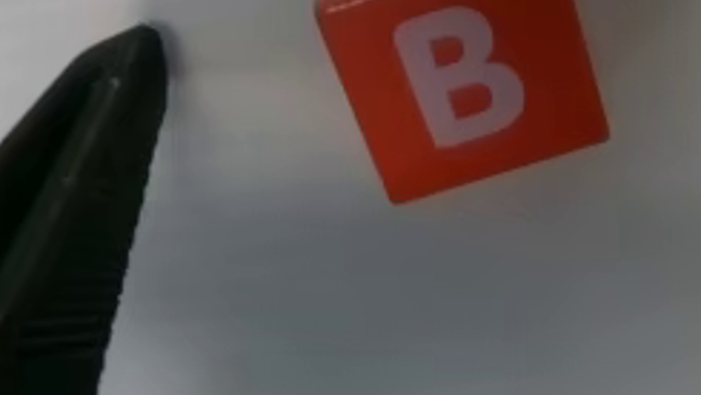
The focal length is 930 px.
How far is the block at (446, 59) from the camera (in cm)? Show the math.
Physical size ≈ 2.9 cm
Edges: (345, 91), (575, 20)
Size in pixels = √((575 − 345)² + (91 − 20)²) = 241 px
Distance from the camera = focal length × physical size ÷ size in pixels = 930 × 2.9 ÷ 241 = 11.2 cm
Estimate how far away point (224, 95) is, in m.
0.130
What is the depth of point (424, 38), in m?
0.110
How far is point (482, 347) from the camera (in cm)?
15.0
